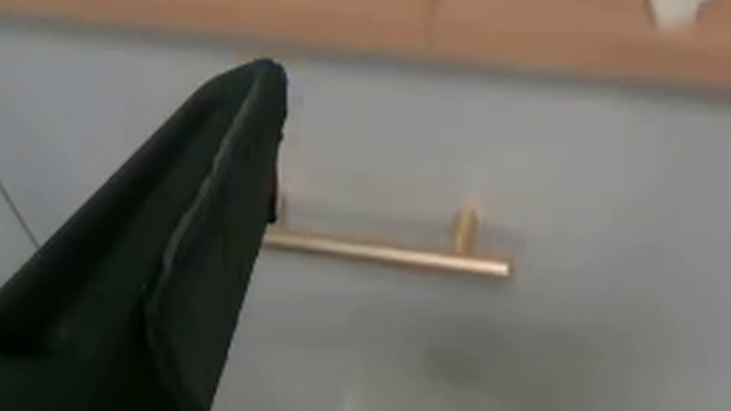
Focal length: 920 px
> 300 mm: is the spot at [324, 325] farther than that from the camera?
Yes
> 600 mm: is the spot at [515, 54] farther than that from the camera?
No
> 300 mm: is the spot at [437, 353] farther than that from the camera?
Yes
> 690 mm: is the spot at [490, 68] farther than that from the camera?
No
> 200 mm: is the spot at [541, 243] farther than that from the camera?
Yes
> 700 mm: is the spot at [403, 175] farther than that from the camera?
No
